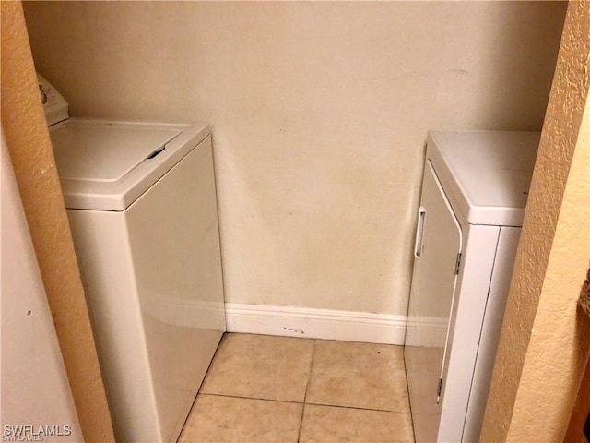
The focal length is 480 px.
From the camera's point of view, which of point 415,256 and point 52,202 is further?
point 415,256

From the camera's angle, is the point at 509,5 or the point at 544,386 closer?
the point at 544,386

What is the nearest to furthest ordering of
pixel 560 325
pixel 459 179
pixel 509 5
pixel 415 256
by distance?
pixel 560 325
pixel 459 179
pixel 509 5
pixel 415 256

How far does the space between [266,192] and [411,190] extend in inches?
18.5

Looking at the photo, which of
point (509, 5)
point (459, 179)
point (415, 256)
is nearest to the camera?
point (459, 179)

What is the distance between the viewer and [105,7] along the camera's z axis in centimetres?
139

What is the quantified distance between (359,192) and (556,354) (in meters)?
0.90

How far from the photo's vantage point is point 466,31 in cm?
131

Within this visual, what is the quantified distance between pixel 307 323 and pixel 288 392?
11.1 inches

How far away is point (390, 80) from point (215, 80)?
20.6 inches

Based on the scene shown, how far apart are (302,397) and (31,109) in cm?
119

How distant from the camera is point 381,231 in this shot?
159cm

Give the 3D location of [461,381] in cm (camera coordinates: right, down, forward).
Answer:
(36, 35, 104)

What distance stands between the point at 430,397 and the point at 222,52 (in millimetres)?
1113

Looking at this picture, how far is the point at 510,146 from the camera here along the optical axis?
1.25m

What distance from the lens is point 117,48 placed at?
144 centimetres

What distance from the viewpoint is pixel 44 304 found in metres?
0.72

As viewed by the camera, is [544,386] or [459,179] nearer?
[544,386]

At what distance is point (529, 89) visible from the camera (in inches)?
53.7

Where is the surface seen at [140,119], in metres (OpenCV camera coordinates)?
(-0.49, -0.33, 1.53)

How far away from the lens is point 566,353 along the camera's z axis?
71cm

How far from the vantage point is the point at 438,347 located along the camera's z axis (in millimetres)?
1145

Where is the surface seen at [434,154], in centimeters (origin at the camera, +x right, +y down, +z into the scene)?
(38, -18, 130)
